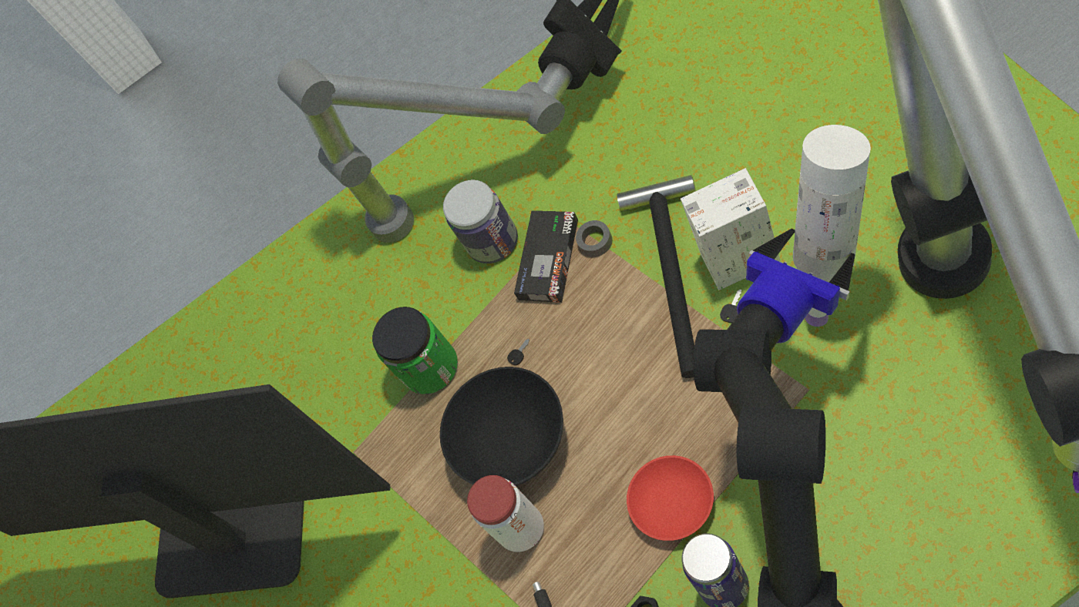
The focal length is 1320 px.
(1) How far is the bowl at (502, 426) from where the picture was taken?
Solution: 5.9 feet
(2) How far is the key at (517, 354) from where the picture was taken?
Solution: 6.1 feet
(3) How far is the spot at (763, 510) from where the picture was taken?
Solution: 4.4 feet
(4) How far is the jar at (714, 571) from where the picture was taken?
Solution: 4.9 feet
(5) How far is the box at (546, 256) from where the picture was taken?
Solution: 6.2 feet
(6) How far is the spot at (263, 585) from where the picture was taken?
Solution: 5.9 feet
